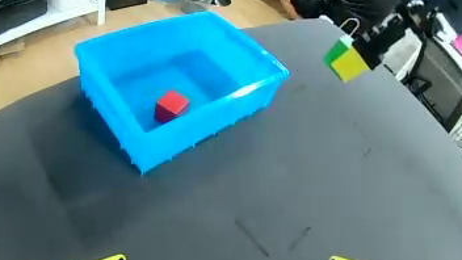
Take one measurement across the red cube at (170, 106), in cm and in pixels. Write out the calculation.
Real span ≈ 4.2 cm
Opposite edges: (157, 120), (182, 95)
Span in pixels = √((182 − 157)² + (120 − 95)²) = 35 px
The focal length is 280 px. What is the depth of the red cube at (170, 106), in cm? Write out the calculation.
Depth = focal length × real span / span in pixels = 280 × 4.2 / 35 = 33.6 cm
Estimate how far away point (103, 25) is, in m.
1.562
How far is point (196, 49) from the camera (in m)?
0.429
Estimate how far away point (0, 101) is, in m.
1.038
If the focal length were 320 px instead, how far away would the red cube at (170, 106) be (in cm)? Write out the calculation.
Depth = focal length × real span / span in pixels = 320 × 4.2 / 35 = 38.4 cm
